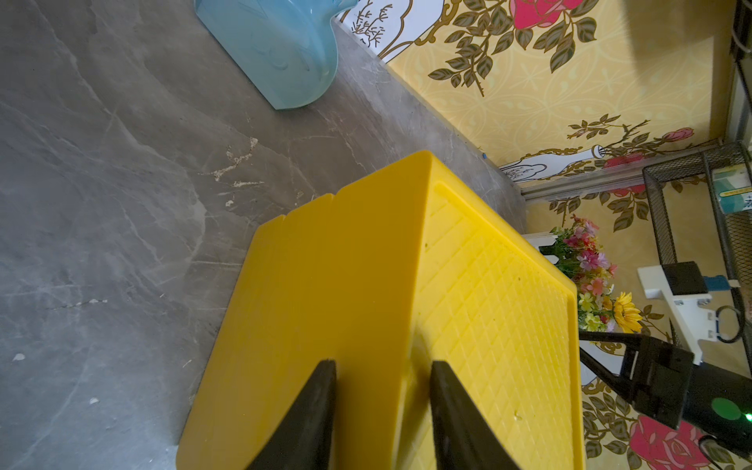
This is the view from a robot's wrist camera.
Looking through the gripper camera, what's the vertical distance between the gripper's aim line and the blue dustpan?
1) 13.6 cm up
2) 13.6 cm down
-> 1)
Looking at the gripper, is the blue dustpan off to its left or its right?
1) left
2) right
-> 1)
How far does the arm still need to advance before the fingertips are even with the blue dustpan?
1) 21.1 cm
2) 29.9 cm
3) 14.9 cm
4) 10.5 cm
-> 2)
